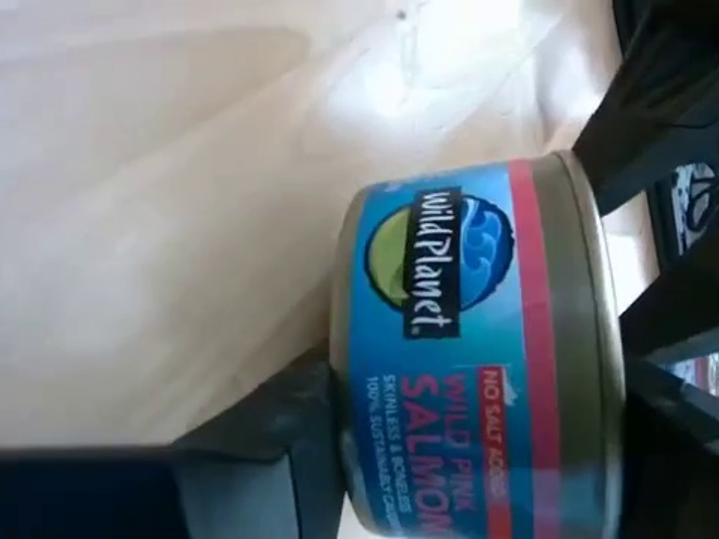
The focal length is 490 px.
(1) What's the camera depth reading for pixel (159, 111)? Give it in cm. Answer in JSON.
Solution: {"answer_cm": 7.5}
(2) From where this photo was taken, how far away is pixel (376, 129)? Give it in cm. Answer in JSON.
Solution: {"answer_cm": 11.0}
(3) How far away does pixel (337, 393) sit from the point where this was shot? Give it in cm. Answer in JSON.
Solution: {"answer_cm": 8.5}
(4) Can you tell how far pixel (137, 159) is from the camera? Give it in cm. Answer in JSON.
Solution: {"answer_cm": 7.2}
(5) Determine the additional camera distance of pixel (324, 321) over pixel (104, 126). Give it in cm. Answer in JSON.
Solution: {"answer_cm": 3.0}
